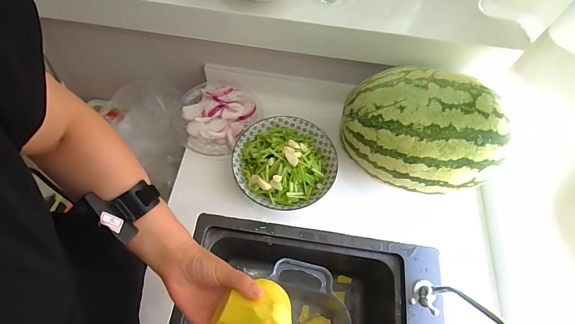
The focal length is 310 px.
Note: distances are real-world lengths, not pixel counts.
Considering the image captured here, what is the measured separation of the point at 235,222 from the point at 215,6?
39.2 cm

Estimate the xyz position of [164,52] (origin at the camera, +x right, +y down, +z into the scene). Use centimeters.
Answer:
(-27.7, -24.8, 70.3)

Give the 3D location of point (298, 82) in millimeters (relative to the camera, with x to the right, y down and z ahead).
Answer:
(25, -180, 708)

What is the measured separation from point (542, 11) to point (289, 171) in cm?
49.3

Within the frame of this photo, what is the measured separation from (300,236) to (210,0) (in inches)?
18.17

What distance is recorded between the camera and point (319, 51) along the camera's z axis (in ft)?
1.883

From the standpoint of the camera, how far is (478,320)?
1.737ft

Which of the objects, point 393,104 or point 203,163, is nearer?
point 393,104

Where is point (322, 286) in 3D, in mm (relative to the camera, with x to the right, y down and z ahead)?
(73, 258, 646)

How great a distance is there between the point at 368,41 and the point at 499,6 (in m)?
0.246

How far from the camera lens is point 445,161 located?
476 millimetres

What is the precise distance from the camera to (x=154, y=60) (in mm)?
728

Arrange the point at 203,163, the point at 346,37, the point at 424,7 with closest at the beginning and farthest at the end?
1. the point at 346,37
2. the point at 203,163
3. the point at 424,7

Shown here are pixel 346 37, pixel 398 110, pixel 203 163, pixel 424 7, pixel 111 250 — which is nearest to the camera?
pixel 111 250

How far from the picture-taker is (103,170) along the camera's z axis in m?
0.360

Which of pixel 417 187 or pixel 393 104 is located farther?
pixel 417 187

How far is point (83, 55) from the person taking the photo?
2.458ft

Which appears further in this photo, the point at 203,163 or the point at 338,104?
the point at 338,104

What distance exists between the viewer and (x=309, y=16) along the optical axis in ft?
1.762

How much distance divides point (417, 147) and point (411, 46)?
18.8 centimetres

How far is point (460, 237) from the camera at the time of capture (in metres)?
0.605

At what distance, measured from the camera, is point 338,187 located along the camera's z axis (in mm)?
704

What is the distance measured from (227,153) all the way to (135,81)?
352 mm
